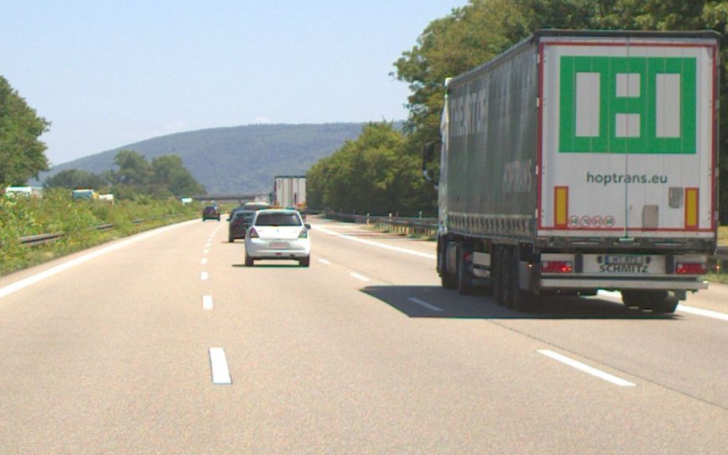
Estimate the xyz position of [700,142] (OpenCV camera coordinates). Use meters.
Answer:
(4.55, -1.15, 37.51)

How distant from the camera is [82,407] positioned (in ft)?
67.3

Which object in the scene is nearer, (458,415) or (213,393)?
(458,415)

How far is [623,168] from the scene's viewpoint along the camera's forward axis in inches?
1476

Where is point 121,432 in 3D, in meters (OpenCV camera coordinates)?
(-1.64, 1.38, 18.60)

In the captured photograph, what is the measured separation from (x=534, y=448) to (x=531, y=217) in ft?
79.3

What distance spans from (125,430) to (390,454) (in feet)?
7.92

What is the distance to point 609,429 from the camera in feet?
63.2

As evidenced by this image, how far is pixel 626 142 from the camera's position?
3746 centimetres

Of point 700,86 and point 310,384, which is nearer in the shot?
point 310,384

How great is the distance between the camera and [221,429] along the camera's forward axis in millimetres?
18884

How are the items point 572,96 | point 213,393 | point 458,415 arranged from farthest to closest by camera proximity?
point 572,96
point 213,393
point 458,415

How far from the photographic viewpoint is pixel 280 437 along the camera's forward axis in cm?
1814

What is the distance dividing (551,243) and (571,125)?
10.9 feet

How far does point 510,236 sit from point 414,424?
27196mm

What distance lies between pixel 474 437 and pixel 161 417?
2.54 meters

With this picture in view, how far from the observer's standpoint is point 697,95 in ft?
123

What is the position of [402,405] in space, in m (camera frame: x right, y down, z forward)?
(0.29, 1.36, 21.35)

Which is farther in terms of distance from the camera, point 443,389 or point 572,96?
point 572,96

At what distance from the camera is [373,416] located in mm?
19920

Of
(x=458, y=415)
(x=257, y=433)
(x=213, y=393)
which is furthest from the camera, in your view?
(x=213, y=393)

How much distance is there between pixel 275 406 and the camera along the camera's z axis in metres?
20.8

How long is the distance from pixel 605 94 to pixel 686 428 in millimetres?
18336
